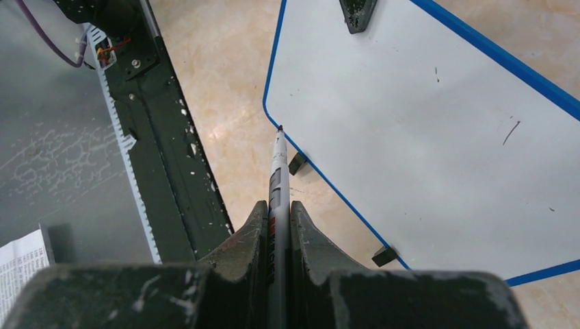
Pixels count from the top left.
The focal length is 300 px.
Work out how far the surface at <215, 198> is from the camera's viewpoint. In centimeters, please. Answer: 41.2
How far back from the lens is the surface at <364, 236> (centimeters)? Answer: 35.1
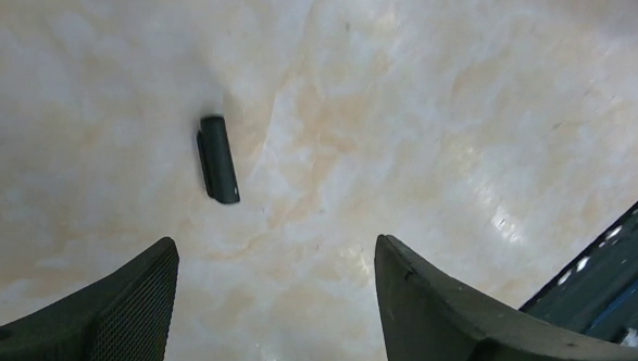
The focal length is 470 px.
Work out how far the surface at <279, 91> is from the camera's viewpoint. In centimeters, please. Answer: 22.0
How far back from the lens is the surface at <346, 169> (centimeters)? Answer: 24.9
